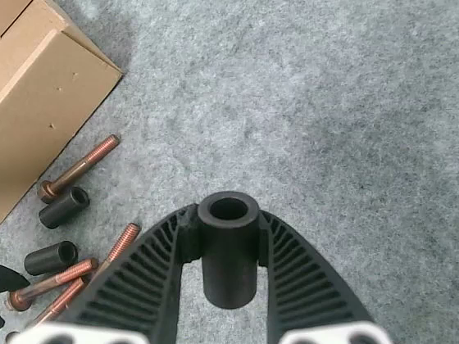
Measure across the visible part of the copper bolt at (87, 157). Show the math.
Actual size ≈ 7.4 cm
Edge pixels: (40, 198), (114, 135)
Size in pixels = √((114 − 40)² + (198 − 135)²) = 97 px
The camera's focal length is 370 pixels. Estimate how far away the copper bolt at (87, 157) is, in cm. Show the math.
Distance from the camera = focal length × actual size / size in pixels = 370 × 7.4 / 97 = 28.2 cm
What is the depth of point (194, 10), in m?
0.303
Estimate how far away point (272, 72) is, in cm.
25.9
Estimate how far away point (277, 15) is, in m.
0.271
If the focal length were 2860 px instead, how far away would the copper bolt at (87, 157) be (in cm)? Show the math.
Distance from the camera = focal length × actual size / size in pixels = 2860 × 7.4 / 97 = 218.2 cm
